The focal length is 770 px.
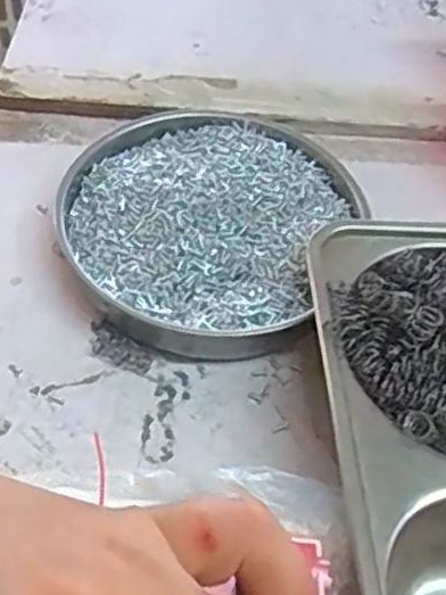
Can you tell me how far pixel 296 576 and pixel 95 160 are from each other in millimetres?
241

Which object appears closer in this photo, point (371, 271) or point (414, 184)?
point (371, 271)

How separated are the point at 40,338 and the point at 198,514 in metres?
0.162

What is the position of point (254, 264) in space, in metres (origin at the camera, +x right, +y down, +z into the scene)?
(0.013, -0.015, 0.336)

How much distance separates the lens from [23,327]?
32.0 cm

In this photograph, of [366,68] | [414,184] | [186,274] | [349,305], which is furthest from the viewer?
[366,68]

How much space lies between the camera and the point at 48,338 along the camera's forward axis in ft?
1.039

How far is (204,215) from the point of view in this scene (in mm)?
347

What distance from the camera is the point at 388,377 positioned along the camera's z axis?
10.72 inches

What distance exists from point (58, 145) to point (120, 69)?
64 mm

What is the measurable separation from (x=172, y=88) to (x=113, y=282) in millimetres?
151

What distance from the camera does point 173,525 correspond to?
0.174 metres

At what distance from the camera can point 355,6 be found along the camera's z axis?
49.0cm

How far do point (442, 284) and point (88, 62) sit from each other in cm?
24.8

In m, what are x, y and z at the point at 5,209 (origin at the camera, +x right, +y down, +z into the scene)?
(-0.106, -0.043, 0.364)

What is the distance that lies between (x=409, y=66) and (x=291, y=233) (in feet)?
0.556

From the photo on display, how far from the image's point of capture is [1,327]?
320mm

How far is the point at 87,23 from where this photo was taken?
0.457 meters

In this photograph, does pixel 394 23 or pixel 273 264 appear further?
pixel 394 23

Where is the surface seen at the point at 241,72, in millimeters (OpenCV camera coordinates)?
(10, -128, 434)

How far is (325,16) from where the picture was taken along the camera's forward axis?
48.2 cm

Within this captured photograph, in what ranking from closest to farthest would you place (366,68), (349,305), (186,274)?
(349,305) < (186,274) < (366,68)

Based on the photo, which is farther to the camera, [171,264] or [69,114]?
[69,114]
